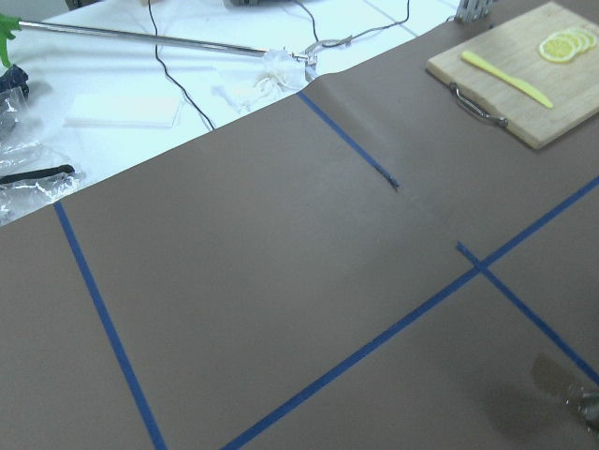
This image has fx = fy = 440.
Depth comparison of the spot at (349, 132) and the spot at (6, 429): the farther is the spot at (349, 132).
Going straight from the spot at (349, 132) to the spot at (128, 199) covers 33.6 centimetres.
The depth at the spot at (128, 199) is 59.8 centimetres.
Measured from the camera, the spot at (375, 384) is 45.1 centimetres away.
The camera is separated from the spot at (122, 317) by 49.9 centimetres.
